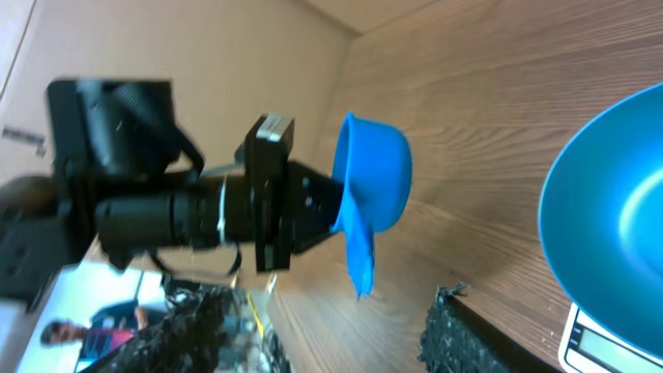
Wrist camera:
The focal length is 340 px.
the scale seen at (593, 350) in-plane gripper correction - 8 inches to the right, 6 inches down.
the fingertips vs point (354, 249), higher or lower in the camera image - Lower.
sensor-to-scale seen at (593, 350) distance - 11 inches.
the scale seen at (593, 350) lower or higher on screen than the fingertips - Lower.
